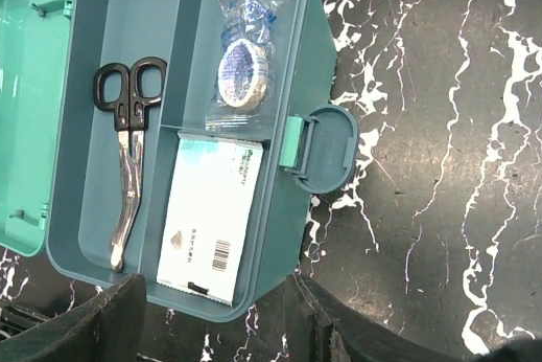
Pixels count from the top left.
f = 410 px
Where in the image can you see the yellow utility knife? no yellow utility knife visible
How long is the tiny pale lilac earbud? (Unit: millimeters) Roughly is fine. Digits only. no tiny pale lilac earbud in view
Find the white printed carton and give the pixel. (x=212, y=224)
